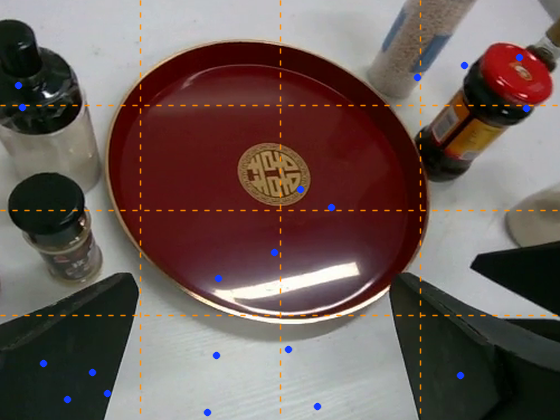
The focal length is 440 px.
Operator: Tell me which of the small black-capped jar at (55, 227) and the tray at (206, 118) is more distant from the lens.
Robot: The tray
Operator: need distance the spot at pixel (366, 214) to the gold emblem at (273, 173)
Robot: 98 millimetres
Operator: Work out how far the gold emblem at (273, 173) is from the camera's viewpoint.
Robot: 422 millimetres
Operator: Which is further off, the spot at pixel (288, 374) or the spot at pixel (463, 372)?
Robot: The spot at pixel (288, 374)
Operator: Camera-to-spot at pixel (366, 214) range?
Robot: 426 millimetres
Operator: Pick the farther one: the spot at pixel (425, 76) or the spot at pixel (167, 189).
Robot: The spot at pixel (425, 76)
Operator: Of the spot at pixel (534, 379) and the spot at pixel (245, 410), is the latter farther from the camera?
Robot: Yep
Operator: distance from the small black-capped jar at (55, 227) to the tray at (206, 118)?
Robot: 222 millimetres
